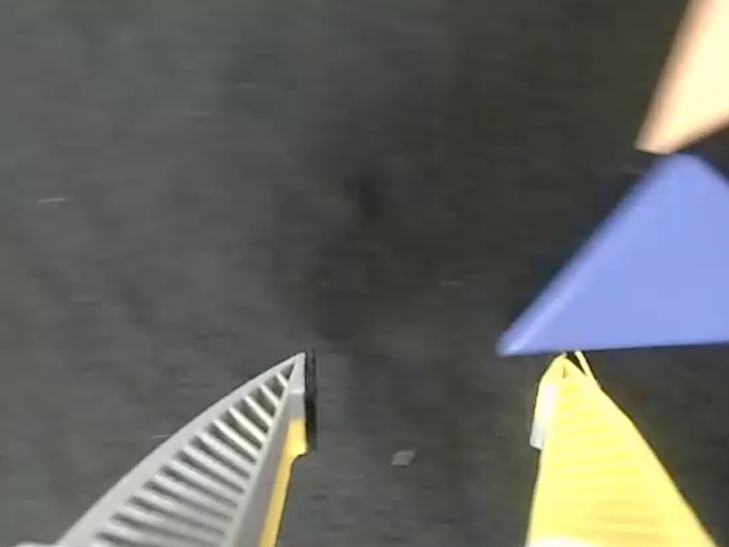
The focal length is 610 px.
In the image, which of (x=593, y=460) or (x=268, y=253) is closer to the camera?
(x=593, y=460)

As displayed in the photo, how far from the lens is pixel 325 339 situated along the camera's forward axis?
5.05 inches

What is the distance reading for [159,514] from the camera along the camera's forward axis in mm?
83

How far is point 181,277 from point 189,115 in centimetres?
3.4

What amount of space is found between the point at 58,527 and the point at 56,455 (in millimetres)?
21

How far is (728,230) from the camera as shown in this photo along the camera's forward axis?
0.369ft

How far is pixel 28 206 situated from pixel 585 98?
113 millimetres

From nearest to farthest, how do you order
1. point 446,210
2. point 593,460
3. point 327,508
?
point 593,460, point 446,210, point 327,508

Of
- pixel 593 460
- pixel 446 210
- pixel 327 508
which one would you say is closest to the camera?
pixel 593 460

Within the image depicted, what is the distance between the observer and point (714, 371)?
12.1 centimetres

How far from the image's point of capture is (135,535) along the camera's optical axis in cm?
8.0

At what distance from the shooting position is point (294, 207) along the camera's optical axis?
121mm

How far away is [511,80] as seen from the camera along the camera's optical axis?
11.0cm

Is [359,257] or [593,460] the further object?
[359,257]

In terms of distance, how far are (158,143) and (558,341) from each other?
0.089 m

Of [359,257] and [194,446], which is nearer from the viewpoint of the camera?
[194,446]

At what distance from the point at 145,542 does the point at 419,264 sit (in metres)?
0.069

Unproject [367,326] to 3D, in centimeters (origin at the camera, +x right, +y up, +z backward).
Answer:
(0.1, -1.1, -12.7)

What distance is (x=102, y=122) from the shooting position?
0.121 metres

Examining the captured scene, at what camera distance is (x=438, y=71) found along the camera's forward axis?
0.111 m

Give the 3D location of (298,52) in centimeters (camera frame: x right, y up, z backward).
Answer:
(-1.2, 4.1, -11.3)

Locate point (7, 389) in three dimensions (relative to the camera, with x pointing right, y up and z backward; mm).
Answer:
(-84, -27, -141)
